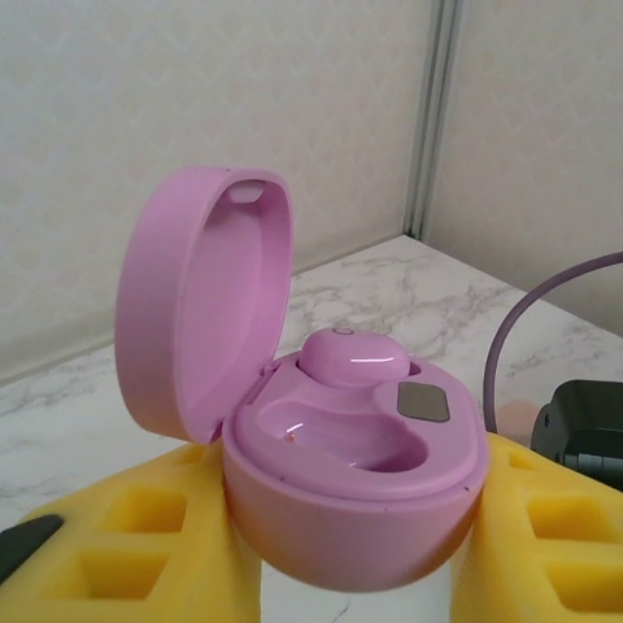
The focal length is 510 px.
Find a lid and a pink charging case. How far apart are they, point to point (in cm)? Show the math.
Lid: at (204, 282), depth ≈ 9.1 cm
Pink charging case: at (357, 451), depth ≈ 8.1 cm
Offset across the image ≈ 3.9 cm
Depth offset = 9.1 - 8.1 = 1.0 cm
Straight-line distance = √(offset across the image² + depth offset²) = √(3.9² + 1.0²) = 4.0 cm
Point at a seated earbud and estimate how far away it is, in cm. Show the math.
Position in the image: (340, 357)
Edge pixels: (299, 358), (409, 358)
Apparent span = 409 - 299 = 110 px
Physical span ≈ 2.1 cm
Depth = focal length · physical span / apparent span = 510 · 2.1 / 110 = 9.7 cm
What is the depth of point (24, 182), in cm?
48.5
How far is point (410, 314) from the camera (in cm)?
70.4
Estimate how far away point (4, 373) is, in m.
0.55
